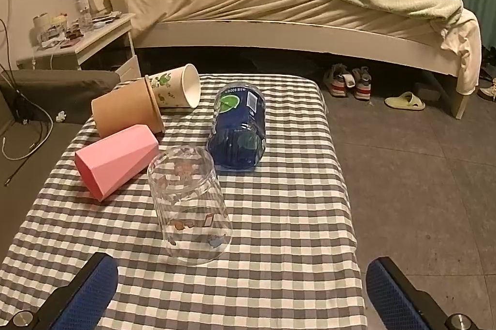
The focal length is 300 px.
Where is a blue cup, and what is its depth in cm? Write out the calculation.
Location: (238, 126)
Endpoints: (211, 127), (265, 127)
Size in pixels = 265 - 211 = 54 px
Real size ≈ 6.3 cm
Distance from the camera = focal length * real size / size in pixels = 300 * 6.3 / 54 = 35.0 cm
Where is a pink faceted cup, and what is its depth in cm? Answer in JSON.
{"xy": [115, 160], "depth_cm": 31.1}
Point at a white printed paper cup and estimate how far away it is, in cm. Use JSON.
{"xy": [176, 86], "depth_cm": 42.1}
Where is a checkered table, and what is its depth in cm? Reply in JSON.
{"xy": [224, 329], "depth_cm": 22.5}
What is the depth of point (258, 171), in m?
0.362
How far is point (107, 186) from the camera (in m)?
0.306
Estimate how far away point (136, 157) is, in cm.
33.2
